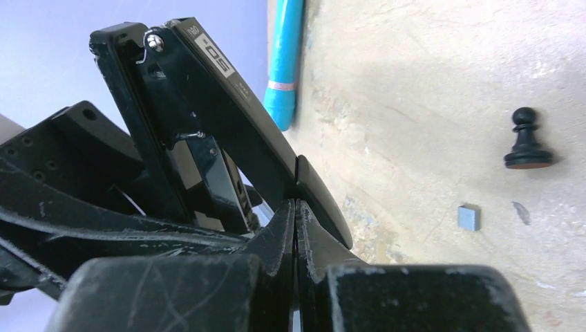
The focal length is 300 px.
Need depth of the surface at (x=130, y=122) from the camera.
Estimated at 12.6 centimeters.
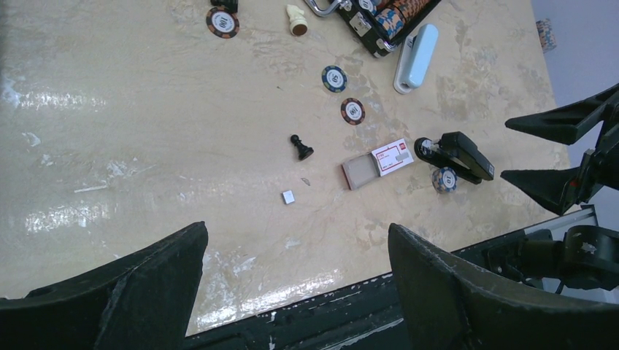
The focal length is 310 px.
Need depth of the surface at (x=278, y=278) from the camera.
Estimated at 36.5 centimeters.
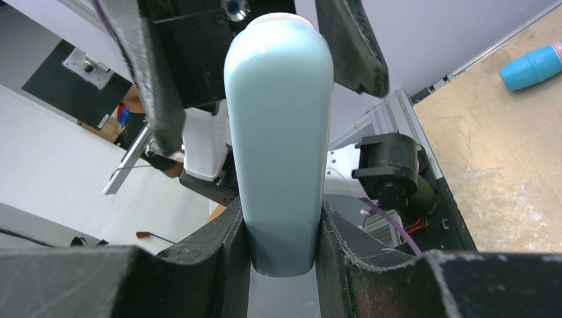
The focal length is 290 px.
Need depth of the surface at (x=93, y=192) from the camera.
Estimated at 239.6 centimeters.
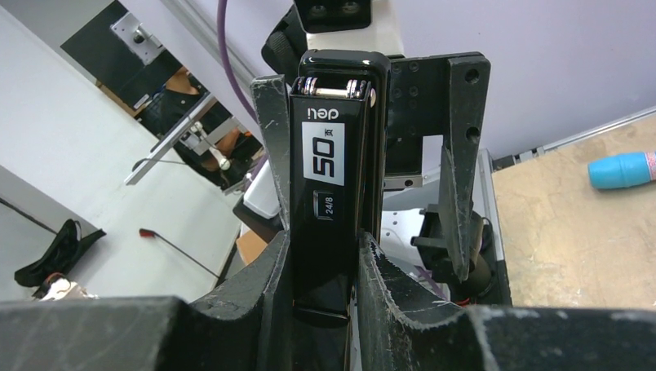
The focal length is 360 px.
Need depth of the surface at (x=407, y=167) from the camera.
Estimated at 25.6 centimeters.
